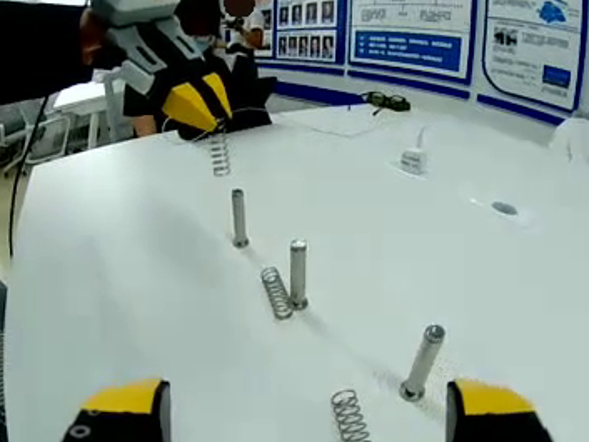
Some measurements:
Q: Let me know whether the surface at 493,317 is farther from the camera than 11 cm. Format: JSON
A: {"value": true}
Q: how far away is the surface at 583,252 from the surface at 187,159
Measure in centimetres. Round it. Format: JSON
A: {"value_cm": 63}
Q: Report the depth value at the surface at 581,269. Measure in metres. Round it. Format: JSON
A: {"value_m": 0.30}
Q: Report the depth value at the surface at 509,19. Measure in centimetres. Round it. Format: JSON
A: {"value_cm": 156}
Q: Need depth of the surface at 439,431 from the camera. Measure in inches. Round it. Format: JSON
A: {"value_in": 7}
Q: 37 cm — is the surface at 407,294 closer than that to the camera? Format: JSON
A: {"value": true}
